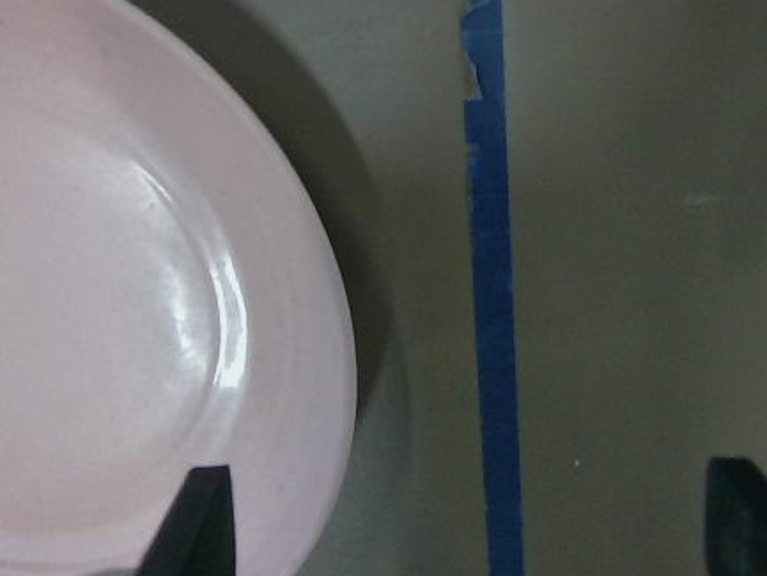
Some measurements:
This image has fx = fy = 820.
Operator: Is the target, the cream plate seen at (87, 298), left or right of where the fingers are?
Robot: Left
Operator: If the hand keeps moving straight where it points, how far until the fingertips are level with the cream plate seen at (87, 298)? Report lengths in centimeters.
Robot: About 5.8cm
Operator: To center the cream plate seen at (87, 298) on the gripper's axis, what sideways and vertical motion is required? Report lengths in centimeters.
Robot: 9.6cm to the left / 2.3cm up
